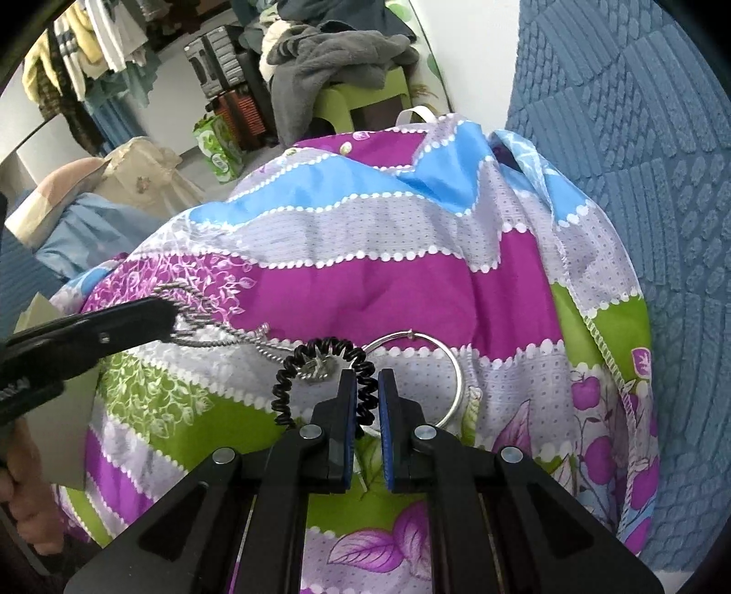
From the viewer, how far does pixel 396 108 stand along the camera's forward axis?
0.550 metres

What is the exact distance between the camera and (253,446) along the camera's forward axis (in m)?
0.140

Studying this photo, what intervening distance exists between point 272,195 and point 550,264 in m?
0.242

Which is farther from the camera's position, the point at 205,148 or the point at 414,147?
the point at 205,148

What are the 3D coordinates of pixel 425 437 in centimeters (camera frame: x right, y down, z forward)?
(1.8, 3.9, 7.5)

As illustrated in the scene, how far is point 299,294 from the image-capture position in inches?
7.64

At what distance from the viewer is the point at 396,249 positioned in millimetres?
189

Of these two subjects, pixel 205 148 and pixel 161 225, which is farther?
pixel 205 148

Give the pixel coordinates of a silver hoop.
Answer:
(450,370)

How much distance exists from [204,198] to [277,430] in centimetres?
101.8

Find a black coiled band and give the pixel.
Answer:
(319, 351)

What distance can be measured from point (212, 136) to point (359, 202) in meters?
1.297

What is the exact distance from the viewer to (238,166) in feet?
4.114

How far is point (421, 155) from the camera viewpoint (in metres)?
0.213

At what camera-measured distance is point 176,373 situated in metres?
0.176

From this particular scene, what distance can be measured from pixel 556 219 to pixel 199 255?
0.926 ft

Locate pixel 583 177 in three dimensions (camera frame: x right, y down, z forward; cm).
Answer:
(14.2, -8.2, 12.5)

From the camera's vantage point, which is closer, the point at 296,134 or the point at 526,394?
the point at 526,394

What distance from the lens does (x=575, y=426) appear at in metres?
0.091
